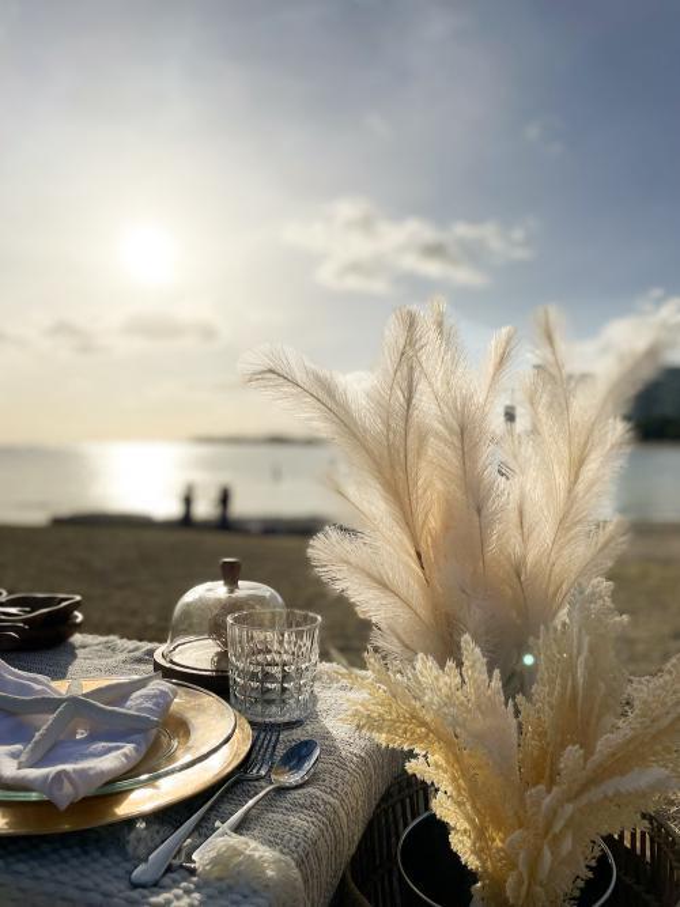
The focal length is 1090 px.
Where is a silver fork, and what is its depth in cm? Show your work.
Pixel: (187, 828)
Edges: (135, 884), (280, 726)
Apparent span = sqrt((280 - 135)**2 + (884 - 726)**2) = 214 px
Real span ~ 15.7 cm
Depth = focal length * real span / apparent span = 1090 * 15.7 / 214 = 80.0 cm
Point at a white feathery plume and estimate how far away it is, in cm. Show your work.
Pixel: (456, 483)
Edges: (382, 348), (550, 622)
Apparent span = sqrt((550 - 382)**2 + (622 - 348)**2) = 321 px
Real span ~ 28.7 cm
Depth = focal length * real span / apparent span = 1090 * 28.7 / 321 = 97.5 cm
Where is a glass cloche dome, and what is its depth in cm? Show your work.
Pixel: (210, 626)
Edges: (173, 676), (244, 579)
Apparent span = sqrt((244 - 173)**2 + (676 - 579)**2) = 120 px
Real span ~ 12.9 cm
Depth = focal length * real span / apparent span = 1090 * 12.9 / 120 = 117.2 cm
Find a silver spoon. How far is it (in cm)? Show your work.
Pixel: (279, 778)
Edges: (184, 864), (317, 744)
Apparent span = sqrt((317 - 184)**2 + (864 - 744)**2) = 179 px
Real span ~ 14.7 cm
Depth = focal length * real span / apparent span = 1090 * 14.7 / 179 = 89.5 cm
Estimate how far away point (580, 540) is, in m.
0.98
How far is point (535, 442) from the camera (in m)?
1.00
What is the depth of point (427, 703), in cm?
77.8
